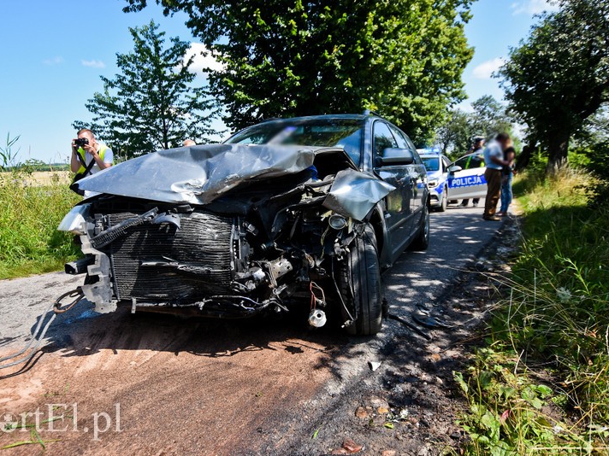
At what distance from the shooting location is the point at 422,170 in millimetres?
5640

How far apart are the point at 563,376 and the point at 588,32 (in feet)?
34.5

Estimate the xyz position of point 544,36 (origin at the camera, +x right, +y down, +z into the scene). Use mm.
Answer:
(6643, -5322, 10985)

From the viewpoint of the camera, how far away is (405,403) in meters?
2.28

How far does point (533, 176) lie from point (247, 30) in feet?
32.5

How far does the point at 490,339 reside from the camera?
2883 millimetres

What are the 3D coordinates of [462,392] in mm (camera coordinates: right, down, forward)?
(922, 962, 2308)

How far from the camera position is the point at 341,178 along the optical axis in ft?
9.07

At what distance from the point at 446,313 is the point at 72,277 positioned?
4.53 meters

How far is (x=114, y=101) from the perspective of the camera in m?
13.6

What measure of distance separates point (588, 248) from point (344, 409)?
3.18 metres

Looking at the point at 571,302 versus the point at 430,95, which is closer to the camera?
the point at 571,302

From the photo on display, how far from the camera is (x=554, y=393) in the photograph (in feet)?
7.48

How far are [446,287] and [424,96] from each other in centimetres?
1751

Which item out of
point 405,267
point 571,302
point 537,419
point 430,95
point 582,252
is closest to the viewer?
point 537,419

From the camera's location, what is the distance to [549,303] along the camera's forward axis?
3.01 metres

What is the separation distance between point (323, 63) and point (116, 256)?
8662 millimetres

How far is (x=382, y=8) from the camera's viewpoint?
393 inches

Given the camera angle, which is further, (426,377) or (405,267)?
(405,267)

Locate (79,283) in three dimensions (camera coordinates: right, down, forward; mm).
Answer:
(-2726, 669, 4701)

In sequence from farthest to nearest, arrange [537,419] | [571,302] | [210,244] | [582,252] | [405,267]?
[405,267]
[582,252]
[571,302]
[210,244]
[537,419]

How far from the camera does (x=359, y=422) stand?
2114 millimetres
